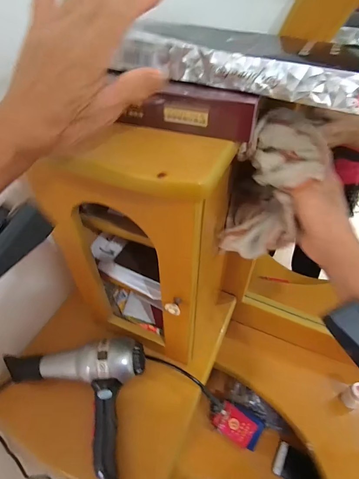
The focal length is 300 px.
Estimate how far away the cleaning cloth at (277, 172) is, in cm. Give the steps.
Edges: (302, 115), (242, 257)
Physical size: about 17.9 cm
Size in pixels = sqrt((302 - 242)^2 + (257 - 115)^2) = 154 px
Distance from the camera = focal length * physical size / size in pixels = 300 * 17.9 / 154 = 34.9 cm
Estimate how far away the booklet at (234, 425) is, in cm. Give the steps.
Edges: (212, 412), (256, 444)
Physical size: about 13.1 cm
Size in pixels = sqrt((256 - 212)^2 + (444 - 412)^2) = 54 px
Distance from the camera = focal length * physical size / size in pixels = 300 * 13.1 / 54 = 72.8 cm
